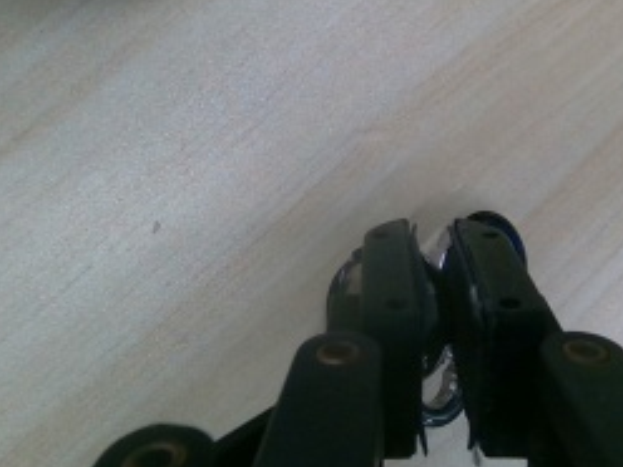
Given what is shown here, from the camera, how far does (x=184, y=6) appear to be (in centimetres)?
11.9

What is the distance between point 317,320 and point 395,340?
4.8cm

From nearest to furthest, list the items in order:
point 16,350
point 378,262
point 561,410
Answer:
1. point 561,410
2. point 378,262
3. point 16,350

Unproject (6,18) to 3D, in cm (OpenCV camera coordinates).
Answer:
(-6.0, -4.3, 11.6)

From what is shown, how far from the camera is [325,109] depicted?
12.1cm

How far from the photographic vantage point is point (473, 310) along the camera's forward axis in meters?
0.080

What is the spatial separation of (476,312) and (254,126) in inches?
2.57

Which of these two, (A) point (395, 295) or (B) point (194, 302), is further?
(B) point (194, 302)

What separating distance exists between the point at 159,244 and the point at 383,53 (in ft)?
0.211

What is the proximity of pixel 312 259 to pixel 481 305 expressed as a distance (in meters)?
0.050

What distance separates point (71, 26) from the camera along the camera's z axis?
0.117 m

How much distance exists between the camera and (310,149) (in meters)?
0.121

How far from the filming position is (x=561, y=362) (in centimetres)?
6.6

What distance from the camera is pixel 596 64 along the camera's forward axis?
4.97 inches

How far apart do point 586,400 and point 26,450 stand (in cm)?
10.9

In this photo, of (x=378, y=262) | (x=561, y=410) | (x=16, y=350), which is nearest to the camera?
(x=561, y=410)

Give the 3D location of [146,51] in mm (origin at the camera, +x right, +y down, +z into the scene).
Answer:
(-34, -38, 118)

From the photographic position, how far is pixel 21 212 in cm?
11.7

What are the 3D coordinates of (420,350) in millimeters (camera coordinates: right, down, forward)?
(15, 16, 75)

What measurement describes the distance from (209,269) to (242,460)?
0.199ft

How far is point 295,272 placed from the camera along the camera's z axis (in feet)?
0.397

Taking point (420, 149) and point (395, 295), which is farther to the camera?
point (420, 149)

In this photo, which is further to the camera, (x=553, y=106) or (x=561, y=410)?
(x=553, y=106)
